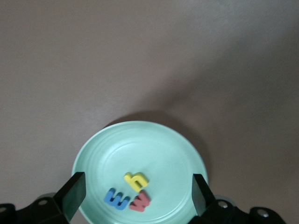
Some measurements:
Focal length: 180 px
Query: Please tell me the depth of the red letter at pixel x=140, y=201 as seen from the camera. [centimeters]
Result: 28.8
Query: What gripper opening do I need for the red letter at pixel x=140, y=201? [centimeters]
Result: 2.3
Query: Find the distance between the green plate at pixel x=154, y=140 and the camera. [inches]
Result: 10.7
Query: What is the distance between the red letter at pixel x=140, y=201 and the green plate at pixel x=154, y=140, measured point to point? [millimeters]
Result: 104
